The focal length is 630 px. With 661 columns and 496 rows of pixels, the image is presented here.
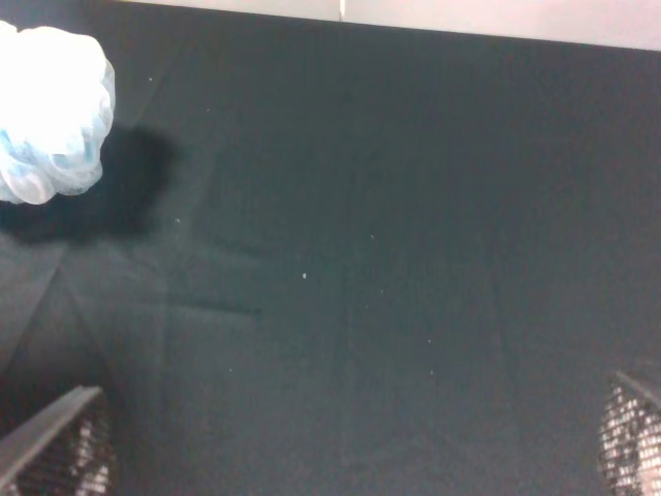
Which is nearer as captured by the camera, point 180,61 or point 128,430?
point 128,430

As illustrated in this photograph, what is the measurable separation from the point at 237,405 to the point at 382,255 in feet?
0.49

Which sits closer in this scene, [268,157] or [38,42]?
[38,42]

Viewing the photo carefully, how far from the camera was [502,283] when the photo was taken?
1.451 ft

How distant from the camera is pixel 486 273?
0.45 metres

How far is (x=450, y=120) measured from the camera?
21.90 inches

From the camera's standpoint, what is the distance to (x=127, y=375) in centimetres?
39.1

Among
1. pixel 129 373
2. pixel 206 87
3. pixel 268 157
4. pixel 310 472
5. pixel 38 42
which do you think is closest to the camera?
pixel 310 472

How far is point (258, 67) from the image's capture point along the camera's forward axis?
1.965 feet

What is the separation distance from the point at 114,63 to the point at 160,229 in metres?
0.22

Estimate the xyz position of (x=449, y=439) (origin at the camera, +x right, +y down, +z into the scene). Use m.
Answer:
(0.068, 0.111, 0.369)

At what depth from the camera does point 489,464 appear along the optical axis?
0.36m

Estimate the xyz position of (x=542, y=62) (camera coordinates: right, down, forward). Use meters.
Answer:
(0.203, -0.180, 0.614)

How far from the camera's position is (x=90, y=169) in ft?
1.50

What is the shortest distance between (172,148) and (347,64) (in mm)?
192

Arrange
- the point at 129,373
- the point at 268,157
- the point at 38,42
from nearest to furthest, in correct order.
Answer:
the point at 129,373 < the point at 38,42 < the point at 268,157

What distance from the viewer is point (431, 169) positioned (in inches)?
20.28

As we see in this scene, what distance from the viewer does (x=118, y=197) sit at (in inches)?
19.19

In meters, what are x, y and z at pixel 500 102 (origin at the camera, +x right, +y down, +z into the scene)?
(0.152, -0.132, 0.573)

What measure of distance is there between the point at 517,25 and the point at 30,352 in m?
0.53

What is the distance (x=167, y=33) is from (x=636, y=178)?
1.489 feet

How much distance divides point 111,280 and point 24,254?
6.9cm

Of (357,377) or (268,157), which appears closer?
(357,377)
